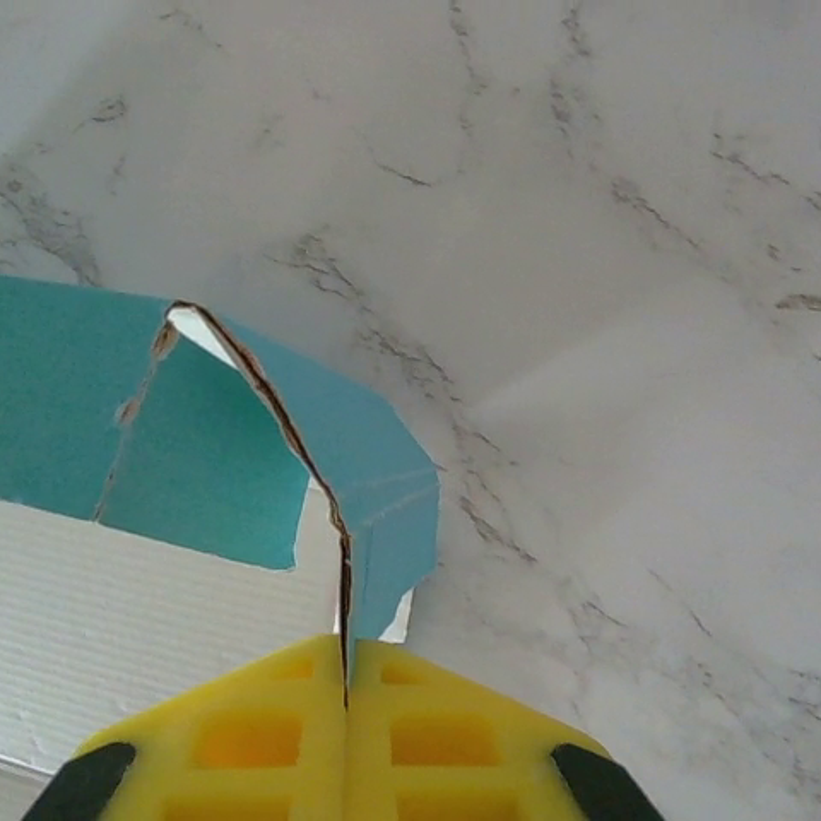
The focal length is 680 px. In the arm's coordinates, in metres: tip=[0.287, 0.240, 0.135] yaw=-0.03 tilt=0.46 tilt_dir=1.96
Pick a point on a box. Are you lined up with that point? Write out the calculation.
Box: pixel (0, 394)
Going straight down, the gripper lands at: (423, 527)
Offset right in the picture ≈ -0.034 m
Offset up in the picture ≈ 0.038 m
Picture right, in the arm's axes = (cos(yaw), sin(yaw)) = (cos(-0.03), sin(-0.03)) = (1.000, -0.030)
Picture up, in the arm's axes = (-sin(yaw), cos(yaw)) = (0.030, 1.000)
Move = offset right * picture right + offset up * picture up = -0.034 * (1.000, -0.030) + 0.038 * (0.030, 1.000) = (-0.033, 0.039) m
New position = tip + move = (0.287, 0.240) + (-0.033, 0.039) = (0.254, 0.279) m
Distance to move = sqrt((-0.033)^2 + 0.039^2) = 0.051 m
Lined up (within 0.02 m)? 0.051 >= 0.02, so no
